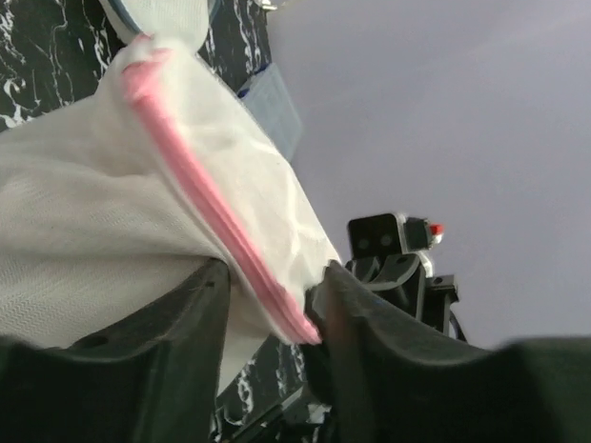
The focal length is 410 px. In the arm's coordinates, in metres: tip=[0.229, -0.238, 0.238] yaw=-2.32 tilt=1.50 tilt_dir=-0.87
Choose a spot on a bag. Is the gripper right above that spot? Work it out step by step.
Bag: at (48, 228)
Going straight down, the gripper lands at: (266, 268)
Error right in the image ≈ -0.049 m
Error up in the image ≈ 0.008 m
Image right, in the arm's axes = (cos(yaw), sin(yaw)) = (cos(-2.32), sin(-2.32)) = (-0.681, -0.732)
Image up, in the arm's axes = (-sin(yaw), cos(yaw)) = (0.732, -0.681)
Move = error right × image right + error up × image up = -0.049 × (-0.681, -0.732) + 0.008 × (0.732, -0.681) = (0.039, 0.030) m
New position = tip + move = (0.229, -0.238) + (0.039, 0.030) = (0.268, -0.208) m
Length of the move = √(0.039² + 0.030²) = 0.049 m
Lined up (within 0.02 m)? 0.049 ≥ 0.02, so no
